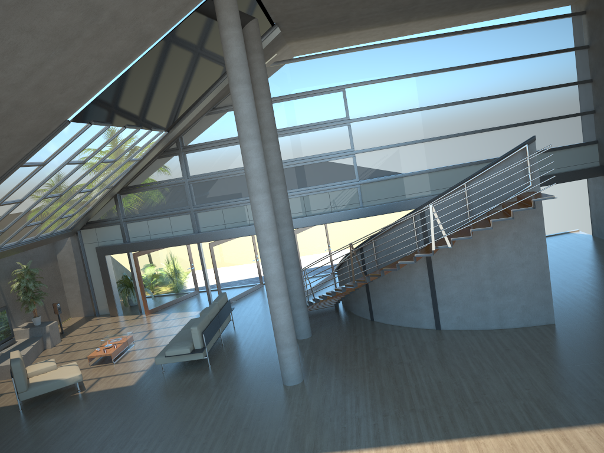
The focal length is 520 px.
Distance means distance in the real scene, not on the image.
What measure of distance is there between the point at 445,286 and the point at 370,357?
2.12m

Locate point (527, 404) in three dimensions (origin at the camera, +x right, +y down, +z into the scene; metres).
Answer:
(3.19, 2.53, 7.41)

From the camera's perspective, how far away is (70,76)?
7734 millimetres

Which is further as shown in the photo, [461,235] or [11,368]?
[11,368]

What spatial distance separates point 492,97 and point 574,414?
33.9 ft

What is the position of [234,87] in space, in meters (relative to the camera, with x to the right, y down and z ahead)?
(-1.12, -2.31, 8.70)

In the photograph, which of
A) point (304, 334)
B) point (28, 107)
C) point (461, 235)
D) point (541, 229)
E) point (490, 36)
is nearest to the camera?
point (28, 107)

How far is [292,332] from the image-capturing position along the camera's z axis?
9310mm

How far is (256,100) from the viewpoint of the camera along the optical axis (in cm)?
1100

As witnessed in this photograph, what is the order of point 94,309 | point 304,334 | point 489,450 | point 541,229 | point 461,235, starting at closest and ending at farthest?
point 489,450 → point 461,235 → point 541,229 → point 304,334 → point 94,309

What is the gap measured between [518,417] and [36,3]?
787 cm

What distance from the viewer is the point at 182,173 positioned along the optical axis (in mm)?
15567

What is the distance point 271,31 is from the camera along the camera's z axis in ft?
40.1

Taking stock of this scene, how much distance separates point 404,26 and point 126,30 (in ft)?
30.9

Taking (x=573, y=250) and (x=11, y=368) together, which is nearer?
(x=11, y=368)

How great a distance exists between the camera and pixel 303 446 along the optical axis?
24.0ft

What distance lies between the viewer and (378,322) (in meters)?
11.9

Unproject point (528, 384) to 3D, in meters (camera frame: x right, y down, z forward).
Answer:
(3.45, 2.41, 7.98)

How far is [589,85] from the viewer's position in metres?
15.3

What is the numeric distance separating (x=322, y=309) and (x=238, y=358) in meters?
3.16

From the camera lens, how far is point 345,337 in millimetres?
11329

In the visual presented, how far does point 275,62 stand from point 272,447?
34.9ft

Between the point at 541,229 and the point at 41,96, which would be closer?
the point at 41,96
